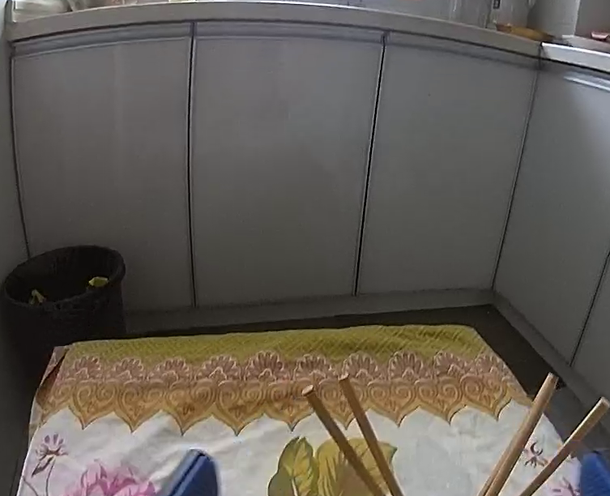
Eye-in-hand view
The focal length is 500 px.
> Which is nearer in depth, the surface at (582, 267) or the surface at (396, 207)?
surface at (582, 267)
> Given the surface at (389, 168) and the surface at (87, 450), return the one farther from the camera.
surface at (389, 168)
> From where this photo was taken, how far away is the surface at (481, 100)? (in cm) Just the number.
111.1
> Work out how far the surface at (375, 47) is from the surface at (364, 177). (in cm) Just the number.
30.2
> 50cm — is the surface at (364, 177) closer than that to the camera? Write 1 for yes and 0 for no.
0
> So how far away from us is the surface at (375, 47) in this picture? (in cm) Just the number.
102.1
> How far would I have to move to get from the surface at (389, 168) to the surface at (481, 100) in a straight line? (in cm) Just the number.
28.0
